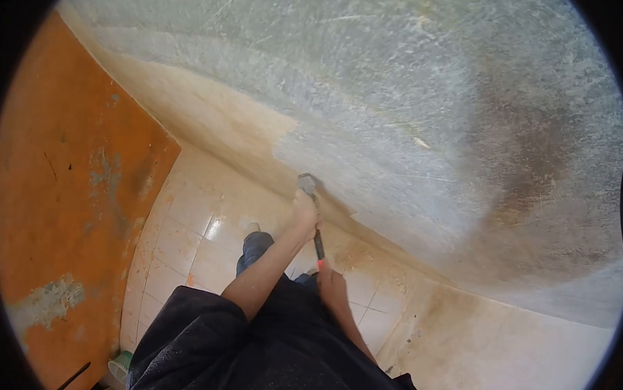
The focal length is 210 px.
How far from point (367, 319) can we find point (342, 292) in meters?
1.198

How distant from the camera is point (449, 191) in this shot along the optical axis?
21.9 centimetres

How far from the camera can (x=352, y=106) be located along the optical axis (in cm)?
18.2

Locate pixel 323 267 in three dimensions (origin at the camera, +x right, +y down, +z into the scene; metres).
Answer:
(0.028, 0.169, 0.475)

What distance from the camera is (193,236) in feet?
4.061

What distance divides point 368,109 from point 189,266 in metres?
1.423

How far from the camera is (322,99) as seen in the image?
0.639 feet

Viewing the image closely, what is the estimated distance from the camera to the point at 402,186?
287 millimetres

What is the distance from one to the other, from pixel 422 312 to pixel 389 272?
1.477 ft

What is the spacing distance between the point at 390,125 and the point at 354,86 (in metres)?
0.050

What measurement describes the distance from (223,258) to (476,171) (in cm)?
140.4

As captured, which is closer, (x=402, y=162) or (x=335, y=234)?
(x=402, y=162)

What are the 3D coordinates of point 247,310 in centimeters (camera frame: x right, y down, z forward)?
(-11.6, 20.6, 32.9)

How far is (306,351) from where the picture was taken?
0.739 feet

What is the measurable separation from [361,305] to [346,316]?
1.142m

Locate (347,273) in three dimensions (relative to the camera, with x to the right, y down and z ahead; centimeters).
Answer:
(24.8, 53.5, 137.3)

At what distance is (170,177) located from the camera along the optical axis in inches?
48.61

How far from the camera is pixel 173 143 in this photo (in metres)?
1.130

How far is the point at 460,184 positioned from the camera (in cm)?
19.0
